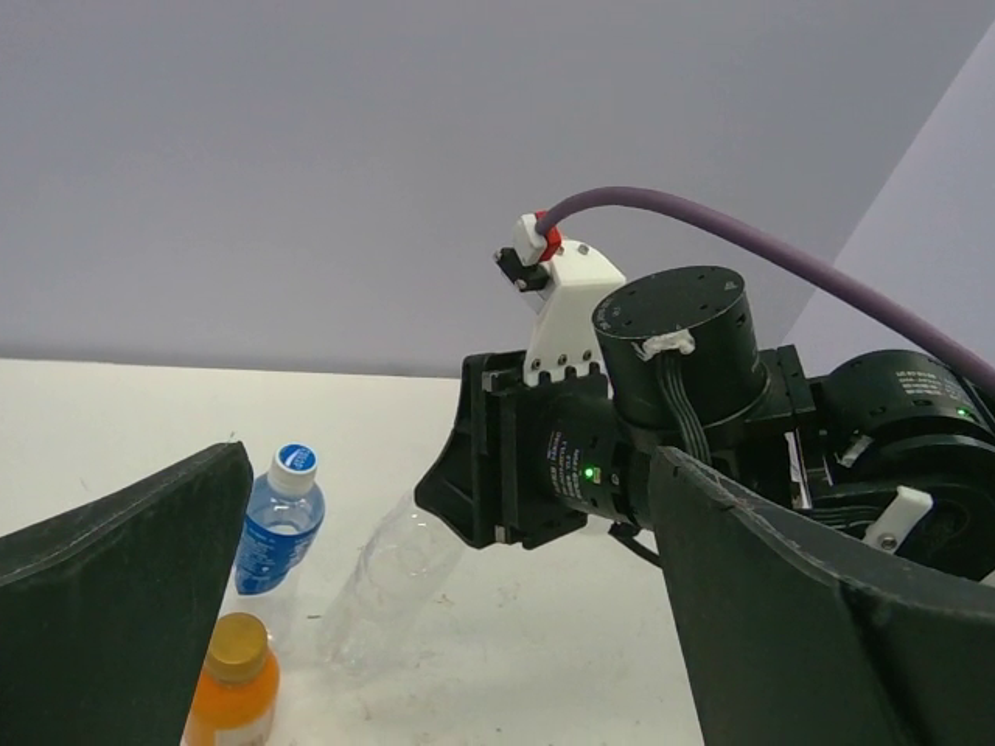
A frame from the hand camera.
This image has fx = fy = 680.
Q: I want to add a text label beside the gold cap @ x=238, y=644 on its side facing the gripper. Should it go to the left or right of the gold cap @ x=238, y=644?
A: Right.
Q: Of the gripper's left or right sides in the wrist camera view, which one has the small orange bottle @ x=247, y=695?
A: Left.
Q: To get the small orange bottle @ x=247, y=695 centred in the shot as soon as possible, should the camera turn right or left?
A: Left.
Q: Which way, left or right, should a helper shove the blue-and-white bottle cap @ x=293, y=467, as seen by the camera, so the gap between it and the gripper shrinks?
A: Right.
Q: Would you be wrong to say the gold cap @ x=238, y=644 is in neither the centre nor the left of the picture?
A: Yes.
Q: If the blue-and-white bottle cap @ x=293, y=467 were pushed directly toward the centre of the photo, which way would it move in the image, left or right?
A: Right.
